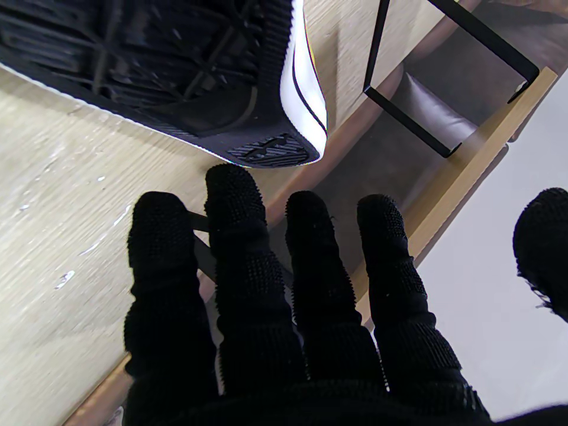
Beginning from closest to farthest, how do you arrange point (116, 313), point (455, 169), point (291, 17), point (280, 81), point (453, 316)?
1. point (291, 17)
2. point (280, 81)
3. point (455, 169)
4. point (116, 313)
5. point (453, 316)

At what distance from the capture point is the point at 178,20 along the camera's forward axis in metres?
0.081

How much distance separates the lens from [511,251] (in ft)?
1.329

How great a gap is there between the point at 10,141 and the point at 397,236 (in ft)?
0.489

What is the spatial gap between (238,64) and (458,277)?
42.1cm

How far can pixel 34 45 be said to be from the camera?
8.7cm

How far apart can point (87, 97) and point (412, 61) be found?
50.5 cm

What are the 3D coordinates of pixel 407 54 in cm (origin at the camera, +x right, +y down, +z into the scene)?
(19.2, -24.7, 47.9)

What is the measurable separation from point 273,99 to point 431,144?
364 mm

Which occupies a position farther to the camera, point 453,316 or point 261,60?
point 453,316

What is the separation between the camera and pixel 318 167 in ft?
1.538

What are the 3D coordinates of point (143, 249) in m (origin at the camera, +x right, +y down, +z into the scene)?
(-0.038, 0.010, 0.095)

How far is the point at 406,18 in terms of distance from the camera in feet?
1.199

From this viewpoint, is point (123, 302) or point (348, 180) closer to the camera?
point (123, 302)

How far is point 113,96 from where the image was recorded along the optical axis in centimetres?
11.2

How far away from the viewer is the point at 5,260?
6.96 inches

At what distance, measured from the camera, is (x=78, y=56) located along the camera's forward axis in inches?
3.58

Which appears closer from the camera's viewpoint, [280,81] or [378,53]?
[280,81]

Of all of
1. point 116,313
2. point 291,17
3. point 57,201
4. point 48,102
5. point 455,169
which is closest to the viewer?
point 291,17

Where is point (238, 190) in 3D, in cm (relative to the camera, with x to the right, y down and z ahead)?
(-1.4, -0.7, 10.5)

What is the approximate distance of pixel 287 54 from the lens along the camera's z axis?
0.314 feet

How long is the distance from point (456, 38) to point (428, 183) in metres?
0.266

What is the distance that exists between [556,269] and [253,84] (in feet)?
0.323
